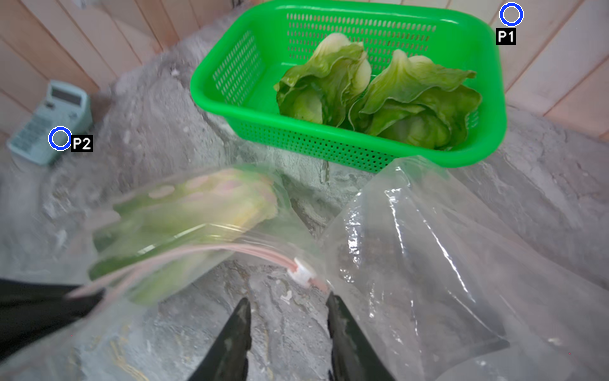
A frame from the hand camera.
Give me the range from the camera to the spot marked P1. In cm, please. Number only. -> 31.2
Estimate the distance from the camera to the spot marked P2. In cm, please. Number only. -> 38.4
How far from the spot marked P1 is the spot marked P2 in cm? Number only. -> 76.0
